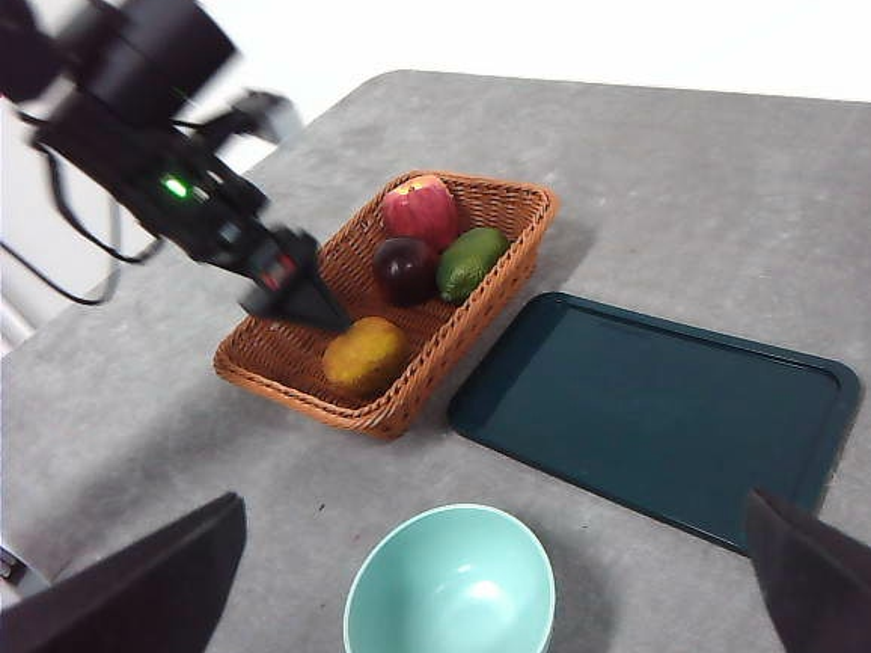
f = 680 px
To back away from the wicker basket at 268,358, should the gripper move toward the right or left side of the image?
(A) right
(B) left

(A) right

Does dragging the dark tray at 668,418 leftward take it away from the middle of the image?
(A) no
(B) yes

(A) no

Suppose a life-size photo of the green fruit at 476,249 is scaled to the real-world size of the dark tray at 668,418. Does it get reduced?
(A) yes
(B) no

(B) no

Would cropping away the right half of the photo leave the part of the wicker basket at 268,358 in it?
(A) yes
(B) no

(A) yes

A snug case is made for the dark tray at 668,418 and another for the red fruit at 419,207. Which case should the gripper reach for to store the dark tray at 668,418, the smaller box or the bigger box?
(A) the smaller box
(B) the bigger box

(B) the bigger box

